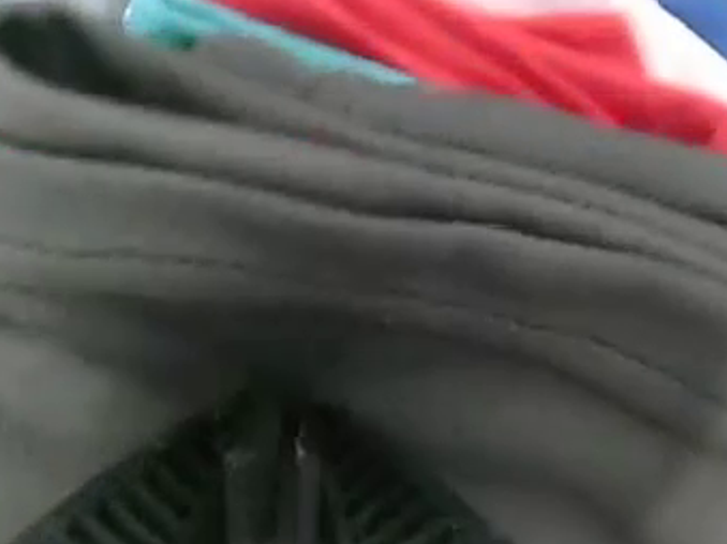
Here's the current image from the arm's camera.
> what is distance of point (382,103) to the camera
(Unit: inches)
5.5
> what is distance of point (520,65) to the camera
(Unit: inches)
5.8
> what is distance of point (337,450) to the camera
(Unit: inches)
4.7
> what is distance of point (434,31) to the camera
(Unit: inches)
5.7
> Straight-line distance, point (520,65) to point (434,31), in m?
0.014
